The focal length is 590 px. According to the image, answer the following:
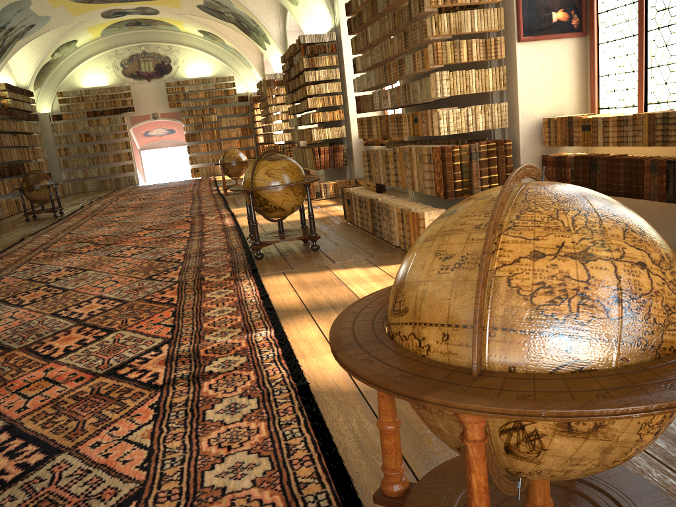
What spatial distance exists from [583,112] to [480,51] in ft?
4.93

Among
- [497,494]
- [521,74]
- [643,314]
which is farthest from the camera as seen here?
[521,74]

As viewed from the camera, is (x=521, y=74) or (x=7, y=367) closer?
(x=7, y=367)

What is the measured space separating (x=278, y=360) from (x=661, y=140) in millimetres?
3764

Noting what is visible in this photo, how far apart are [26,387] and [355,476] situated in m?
2.81

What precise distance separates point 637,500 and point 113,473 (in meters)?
2.42

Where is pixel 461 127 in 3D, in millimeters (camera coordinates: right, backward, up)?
(1390, -6608, 1559)

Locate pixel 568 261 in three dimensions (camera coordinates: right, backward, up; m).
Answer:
(0.57, -1.44, 0.01)

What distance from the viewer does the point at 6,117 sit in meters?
23.0

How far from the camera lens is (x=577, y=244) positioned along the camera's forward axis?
1466 millimetres

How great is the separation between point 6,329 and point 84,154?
85.5 feet

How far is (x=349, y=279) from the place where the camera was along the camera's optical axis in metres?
6.42

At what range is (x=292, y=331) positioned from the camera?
4926mm

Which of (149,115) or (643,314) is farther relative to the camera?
(149,115)

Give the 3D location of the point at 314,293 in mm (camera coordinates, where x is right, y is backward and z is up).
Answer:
(-241, -6019, -290)

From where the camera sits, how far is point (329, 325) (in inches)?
196

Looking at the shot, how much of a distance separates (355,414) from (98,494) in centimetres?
139

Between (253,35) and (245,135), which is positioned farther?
(245,135)

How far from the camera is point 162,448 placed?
3195 millimetres

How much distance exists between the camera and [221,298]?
6124 millimetres

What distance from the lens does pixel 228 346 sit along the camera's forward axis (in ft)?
15.3

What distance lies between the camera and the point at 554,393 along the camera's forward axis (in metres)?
1.30

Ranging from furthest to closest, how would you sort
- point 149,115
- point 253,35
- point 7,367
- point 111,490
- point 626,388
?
point 149,115 > point 253,35 > point 7,367 > point 111,490 > point 626,388
